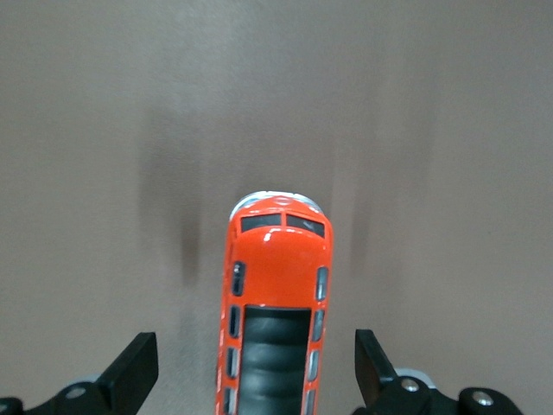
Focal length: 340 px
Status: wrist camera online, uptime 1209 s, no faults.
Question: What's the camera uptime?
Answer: 1209 s

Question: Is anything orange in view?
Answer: Yes, something orange is in view.

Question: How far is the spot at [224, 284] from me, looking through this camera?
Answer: 0.15 m

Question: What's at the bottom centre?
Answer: A toy bus

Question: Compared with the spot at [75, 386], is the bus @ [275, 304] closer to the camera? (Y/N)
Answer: N

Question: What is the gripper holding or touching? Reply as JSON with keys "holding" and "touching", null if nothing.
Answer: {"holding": null, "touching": null}

